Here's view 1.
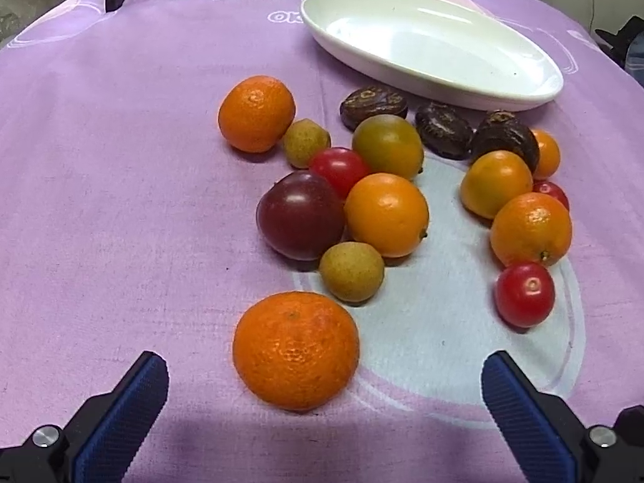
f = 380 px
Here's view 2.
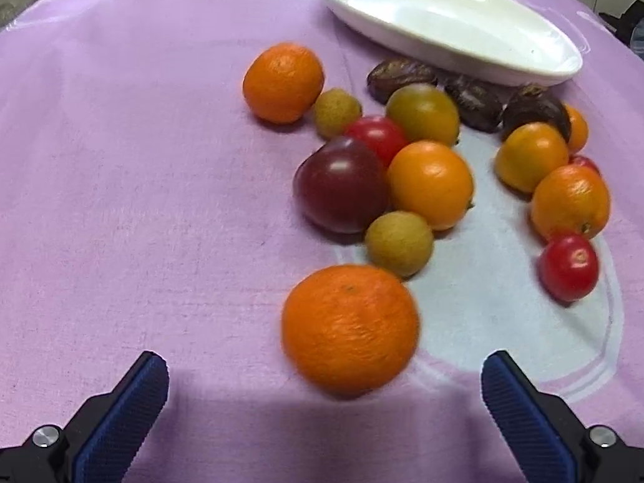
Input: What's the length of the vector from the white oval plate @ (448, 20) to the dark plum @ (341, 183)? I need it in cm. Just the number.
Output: 29.7
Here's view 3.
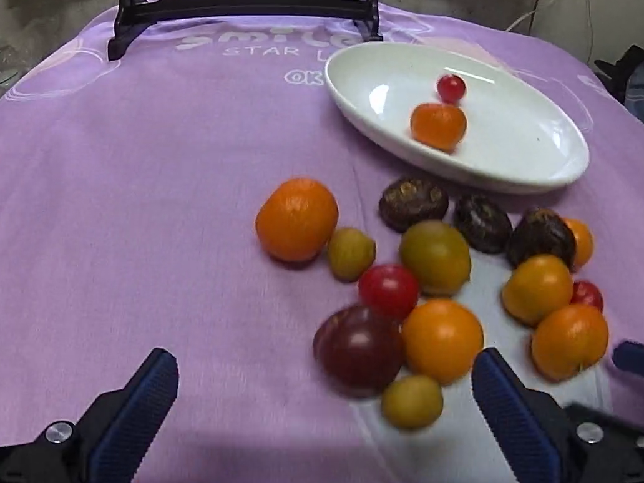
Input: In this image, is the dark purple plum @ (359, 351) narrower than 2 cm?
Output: No
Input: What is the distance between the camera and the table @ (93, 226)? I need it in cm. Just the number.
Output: 21.3
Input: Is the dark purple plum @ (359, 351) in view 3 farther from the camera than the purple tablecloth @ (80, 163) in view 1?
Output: No
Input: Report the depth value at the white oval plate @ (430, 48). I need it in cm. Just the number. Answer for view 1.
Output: 33.3
